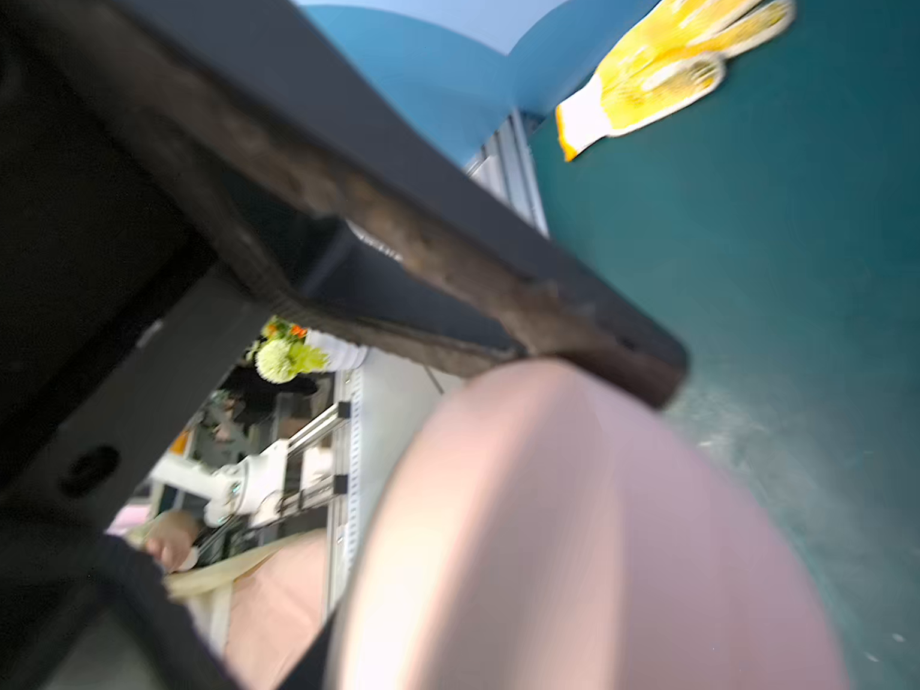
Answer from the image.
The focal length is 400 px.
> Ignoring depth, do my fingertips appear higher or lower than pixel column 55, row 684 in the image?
In the image, the fingertips appear higher than pixel column 55, row 684.
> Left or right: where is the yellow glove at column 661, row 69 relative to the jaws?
The yellow glove at column 661, row 69? right.
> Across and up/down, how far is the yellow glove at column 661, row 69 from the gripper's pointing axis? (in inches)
Move 6.3 inches right and 4.1 inches up.
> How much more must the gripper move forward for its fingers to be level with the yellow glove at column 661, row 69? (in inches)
14.5 inches more.
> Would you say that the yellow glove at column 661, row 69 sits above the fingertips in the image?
Yes.
